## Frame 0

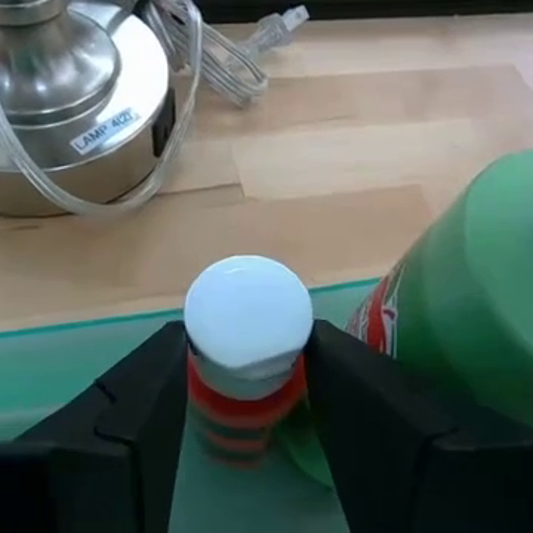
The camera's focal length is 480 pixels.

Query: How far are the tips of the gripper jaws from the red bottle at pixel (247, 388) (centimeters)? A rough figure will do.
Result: 1 cm
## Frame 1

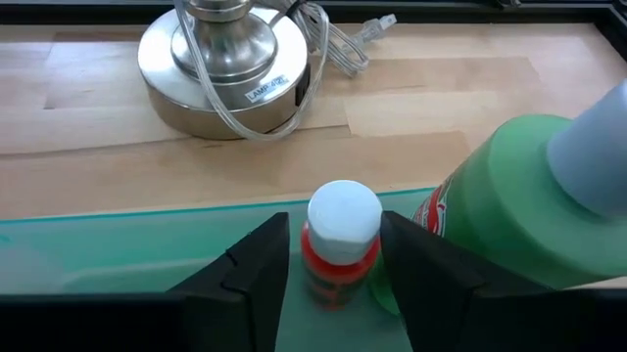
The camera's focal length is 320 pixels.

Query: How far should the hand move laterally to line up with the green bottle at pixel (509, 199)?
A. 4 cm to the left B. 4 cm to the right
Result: B.
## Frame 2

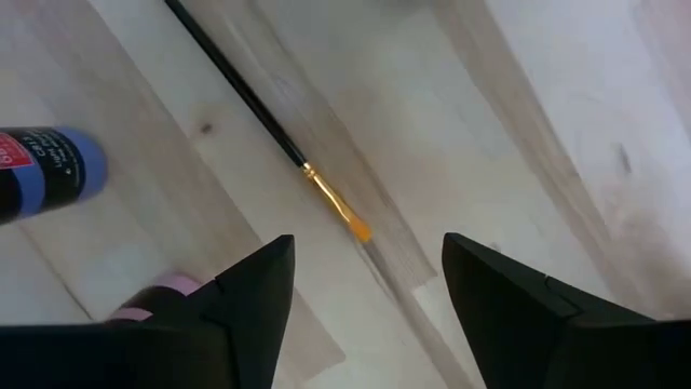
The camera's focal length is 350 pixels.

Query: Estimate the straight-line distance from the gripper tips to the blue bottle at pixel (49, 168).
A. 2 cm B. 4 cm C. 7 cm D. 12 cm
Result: D.
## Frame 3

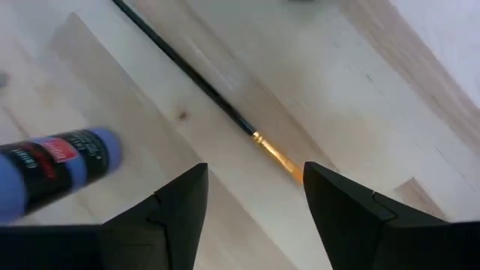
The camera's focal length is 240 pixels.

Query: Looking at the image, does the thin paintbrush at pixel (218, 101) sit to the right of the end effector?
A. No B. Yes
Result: A.
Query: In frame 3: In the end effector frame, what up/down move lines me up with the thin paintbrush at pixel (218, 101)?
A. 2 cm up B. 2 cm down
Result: A.
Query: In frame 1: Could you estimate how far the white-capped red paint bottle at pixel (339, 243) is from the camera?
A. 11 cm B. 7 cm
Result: A.
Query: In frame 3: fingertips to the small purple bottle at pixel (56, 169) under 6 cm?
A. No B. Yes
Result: A.
